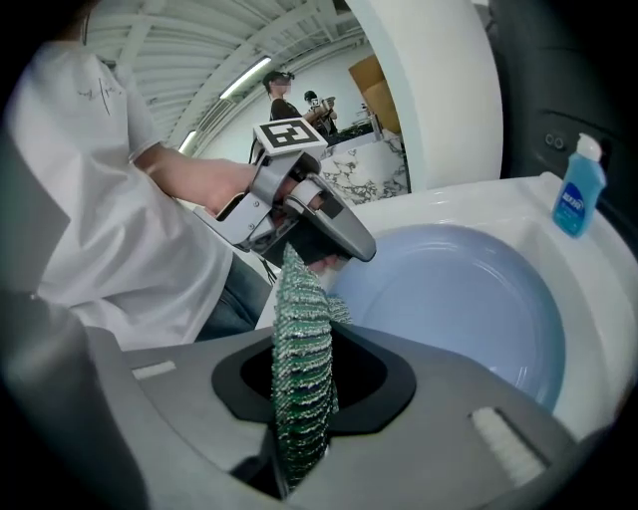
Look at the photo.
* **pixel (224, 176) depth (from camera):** 5.1 inches
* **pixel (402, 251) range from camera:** 6.2 inches
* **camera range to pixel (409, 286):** 5.4 inches
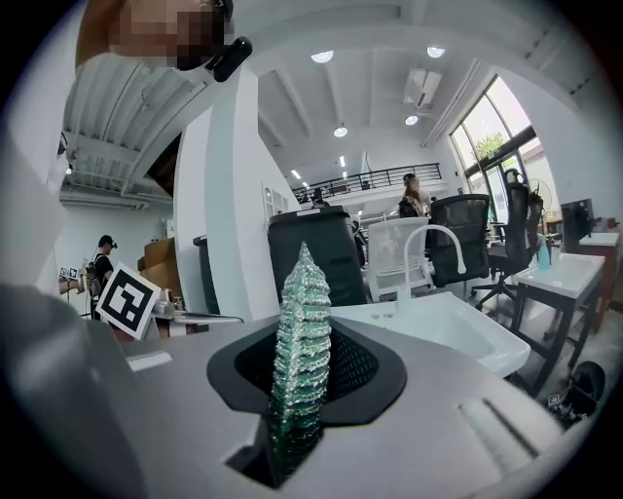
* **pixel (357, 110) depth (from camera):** 157.0 inches
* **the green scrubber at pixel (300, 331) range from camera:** 2.6 inches
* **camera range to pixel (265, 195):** 82.5 inches
